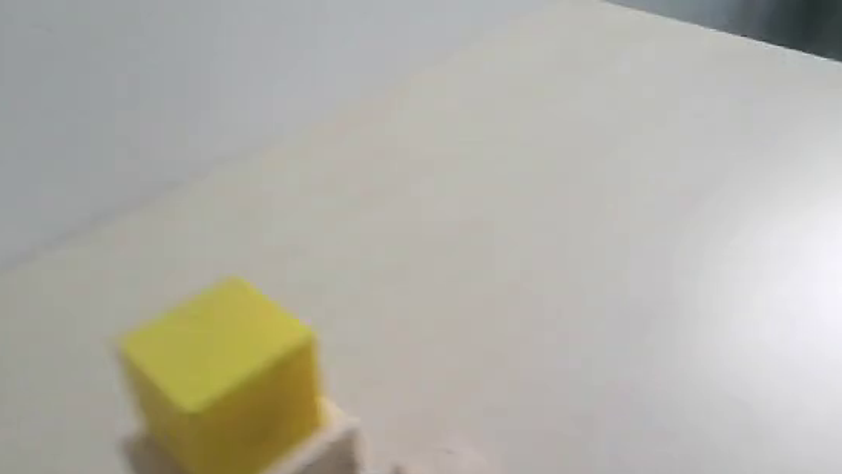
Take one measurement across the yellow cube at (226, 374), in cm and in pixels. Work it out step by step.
Physical span ≈ 7.7 cm
Edges: (185, 302), (275, 459)
Span in the image = sqrt((275 - 185)^2 + (459 - 302)^2) = 181 px
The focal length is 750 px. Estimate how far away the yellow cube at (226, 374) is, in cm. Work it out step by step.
Distance = focal length * physical span / span in the image = 750 * 7.7 / 181 = 31.9 cm
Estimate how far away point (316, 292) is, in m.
0.56
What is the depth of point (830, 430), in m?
0.44
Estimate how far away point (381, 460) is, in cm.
44.1
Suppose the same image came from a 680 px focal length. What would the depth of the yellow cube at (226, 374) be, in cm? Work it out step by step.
Distance = focal length * physical span / span in the image = 680 * 7.7 / 181 = 28.9 cm
